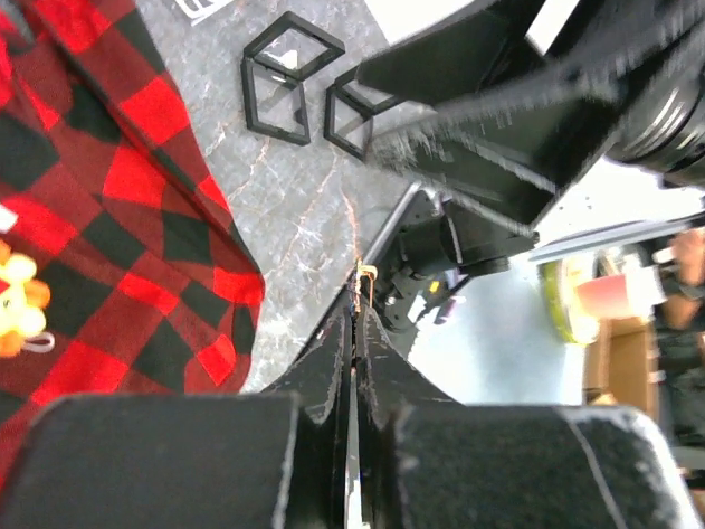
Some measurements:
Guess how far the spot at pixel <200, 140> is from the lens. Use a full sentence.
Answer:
The range from the camera to the spot at pixel <200, 140> is 36.0 cm.
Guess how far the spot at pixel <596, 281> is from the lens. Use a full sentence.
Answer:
The range from the camera to the spot at pixel <596, 281> is 84.1 cm.
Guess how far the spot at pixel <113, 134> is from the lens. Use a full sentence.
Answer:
The range from the camera to the spot at pixel <113, 134> is 29.9 cm.
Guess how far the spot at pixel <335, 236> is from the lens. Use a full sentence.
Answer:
The range from the camera to the spot at pixel <335, 236> is 45.3 cm.
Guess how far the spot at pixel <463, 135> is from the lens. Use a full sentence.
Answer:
The range from the camera to the spot at pixel <463, 135> is 17.1 cm.
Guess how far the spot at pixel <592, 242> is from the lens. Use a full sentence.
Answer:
The range from the camera to the spot at pixel <592, 242> is 74.2 cm.
